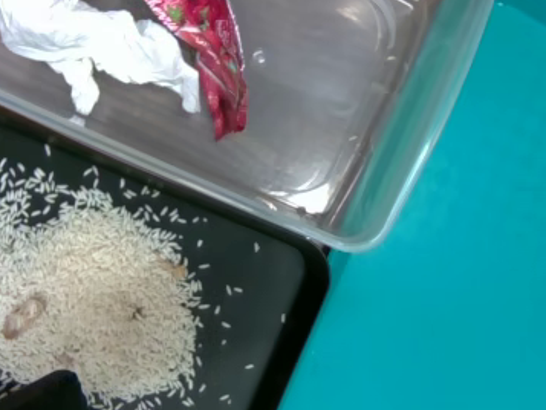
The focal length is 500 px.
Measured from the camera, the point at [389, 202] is two hundred thirty-six millimetres away.
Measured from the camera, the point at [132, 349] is three hundred twenty-nine millimetres away.
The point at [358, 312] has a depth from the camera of three hundred thirty-nine millimetres.
